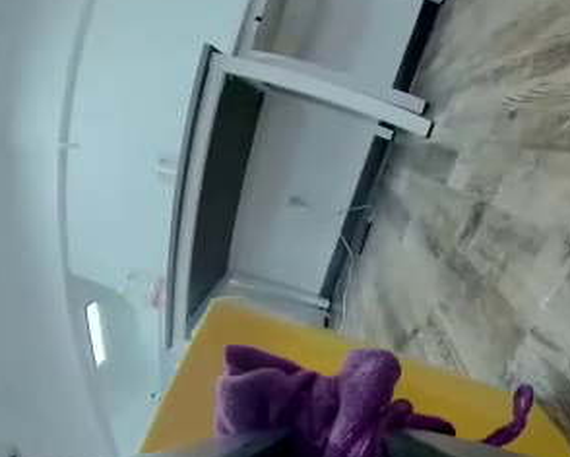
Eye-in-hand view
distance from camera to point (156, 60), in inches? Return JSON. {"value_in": 65.4}
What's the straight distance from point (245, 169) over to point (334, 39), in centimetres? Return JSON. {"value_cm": 84.6}
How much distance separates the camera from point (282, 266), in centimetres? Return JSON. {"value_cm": 188.0}
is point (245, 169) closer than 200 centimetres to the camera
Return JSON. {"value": true}
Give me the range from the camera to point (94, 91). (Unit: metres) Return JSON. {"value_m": 1.788}
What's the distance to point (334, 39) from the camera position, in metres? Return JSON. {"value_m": 1.460}
